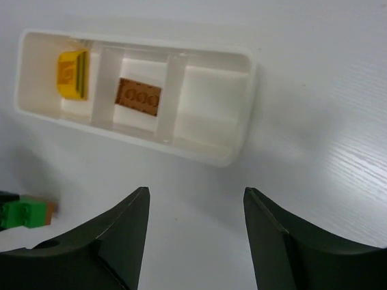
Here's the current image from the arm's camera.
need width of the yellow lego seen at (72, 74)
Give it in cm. Close to 3.9 cm.
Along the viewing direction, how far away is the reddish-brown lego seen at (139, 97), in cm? Approximately 30.7 cm.
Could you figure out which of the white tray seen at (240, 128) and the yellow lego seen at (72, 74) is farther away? I'd go with the yellow lego.
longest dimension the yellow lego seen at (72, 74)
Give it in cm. Looks like 6.0 cm.
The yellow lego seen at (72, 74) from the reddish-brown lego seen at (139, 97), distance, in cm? It's about 9.9 cm.
